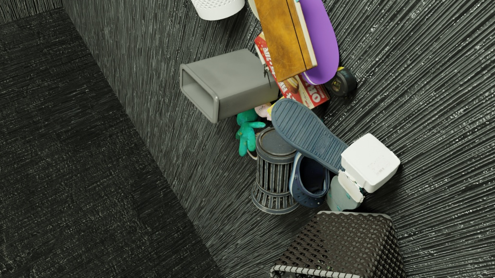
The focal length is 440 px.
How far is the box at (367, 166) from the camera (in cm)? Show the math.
Endpoints: (350, 145), (386, 181)
Physical span ≈ 12.1 cm
Span in the image = sqrt((386 - 350)^2 + (181 - 145)^2) = 51 px
Depth = focal length * physical span / span in the image = 440 * 12.1 / 51 = 104.4 cm
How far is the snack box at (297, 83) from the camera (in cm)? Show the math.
Endpoints: (254, 39), (327, 101)
Physical span ≈ 24.6 cm
Span in the image = sqrt((327 - 254)^2 + (101 - 39)^2) = 96 px
Depth = focal length * physical span / span in the image = 440 * 24.6 / 96 = 112.8 cm
